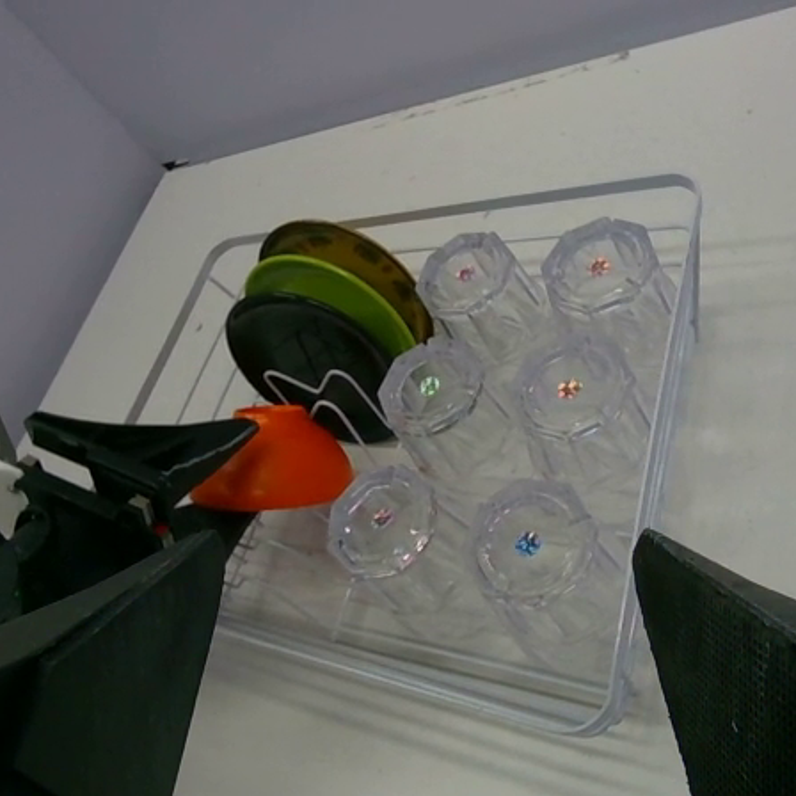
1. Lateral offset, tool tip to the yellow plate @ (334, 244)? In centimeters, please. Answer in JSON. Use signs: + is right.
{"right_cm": -6.4}
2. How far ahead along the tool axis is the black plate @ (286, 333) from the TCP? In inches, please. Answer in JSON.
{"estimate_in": 11.2}
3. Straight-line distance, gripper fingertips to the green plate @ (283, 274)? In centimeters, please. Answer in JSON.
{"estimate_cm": 36.2}
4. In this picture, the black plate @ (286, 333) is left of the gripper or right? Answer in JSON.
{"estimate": "left"}
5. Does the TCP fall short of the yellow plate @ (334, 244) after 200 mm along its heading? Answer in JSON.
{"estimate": true}
